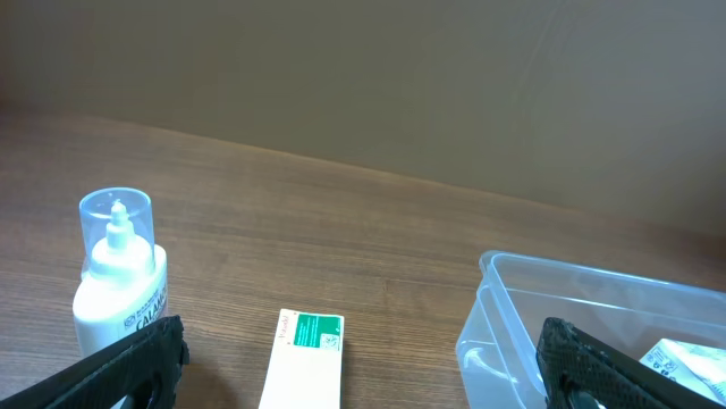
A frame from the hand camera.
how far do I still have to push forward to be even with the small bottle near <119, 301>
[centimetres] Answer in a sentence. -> The approach depth from the fingertips to the small bottle near <119, 301> is about 7.4 cm.
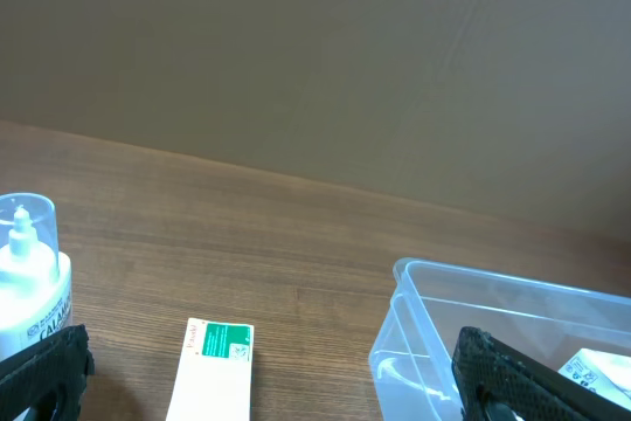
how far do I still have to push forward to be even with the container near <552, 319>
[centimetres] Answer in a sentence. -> The approach depth from the fingertips to the container near <552, 319> is about 17.6 cm.
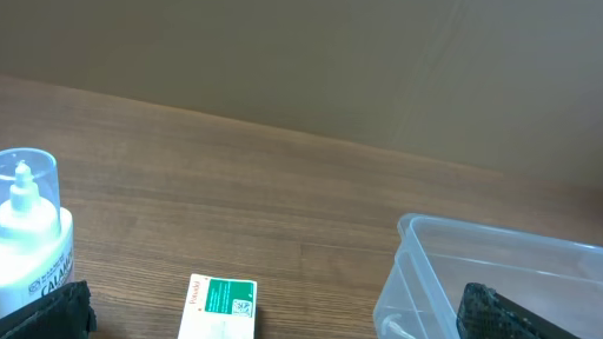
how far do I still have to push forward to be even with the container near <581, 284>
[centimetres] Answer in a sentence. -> The approach depth from the fingertips to the container near <581, 284> is about 17.6 cm.
